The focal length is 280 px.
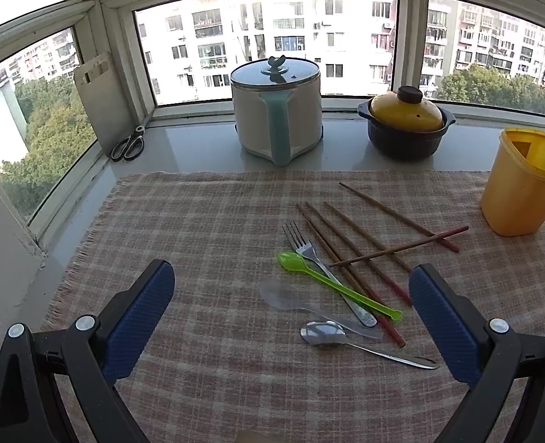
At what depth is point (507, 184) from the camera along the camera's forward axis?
0.29 metres

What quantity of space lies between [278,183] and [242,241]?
127 mm

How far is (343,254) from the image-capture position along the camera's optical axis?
36.8 centimetres

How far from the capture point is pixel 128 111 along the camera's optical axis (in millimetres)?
633

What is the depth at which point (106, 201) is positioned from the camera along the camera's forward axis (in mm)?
488

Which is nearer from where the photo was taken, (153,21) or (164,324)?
(164,324)

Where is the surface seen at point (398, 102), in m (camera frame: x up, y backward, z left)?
(0.209, -0.441, -0.226)

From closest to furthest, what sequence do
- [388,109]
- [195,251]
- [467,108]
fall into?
[195,251]
[388,109]
[467,108]

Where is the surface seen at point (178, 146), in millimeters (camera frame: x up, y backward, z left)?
(162, -594, 210)

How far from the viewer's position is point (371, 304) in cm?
30.6

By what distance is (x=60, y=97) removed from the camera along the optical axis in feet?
1.48

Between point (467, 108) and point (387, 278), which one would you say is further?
point (467, 108)

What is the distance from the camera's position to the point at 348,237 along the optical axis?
0.39m

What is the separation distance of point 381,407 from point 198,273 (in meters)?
0.28

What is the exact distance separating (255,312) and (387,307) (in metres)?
0.15

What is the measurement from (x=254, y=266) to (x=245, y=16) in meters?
0.53

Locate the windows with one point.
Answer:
(264, 40)

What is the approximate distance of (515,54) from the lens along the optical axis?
43.7 cm
